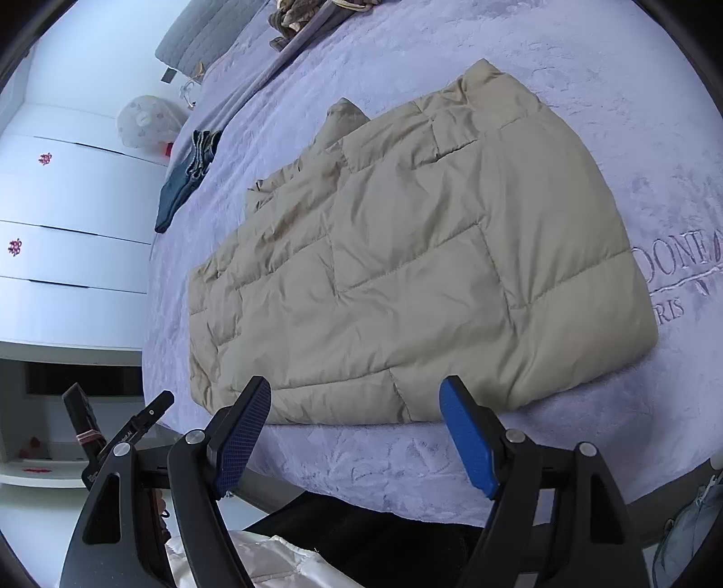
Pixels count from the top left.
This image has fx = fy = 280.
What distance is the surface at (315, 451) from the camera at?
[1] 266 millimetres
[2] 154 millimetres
1
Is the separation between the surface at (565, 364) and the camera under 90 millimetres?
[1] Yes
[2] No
2
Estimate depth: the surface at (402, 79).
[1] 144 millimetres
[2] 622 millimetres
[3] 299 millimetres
3
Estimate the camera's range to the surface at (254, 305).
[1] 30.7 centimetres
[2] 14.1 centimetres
1
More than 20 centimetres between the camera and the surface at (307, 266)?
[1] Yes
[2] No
1
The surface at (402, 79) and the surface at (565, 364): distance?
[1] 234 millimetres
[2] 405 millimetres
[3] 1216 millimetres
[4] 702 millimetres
2
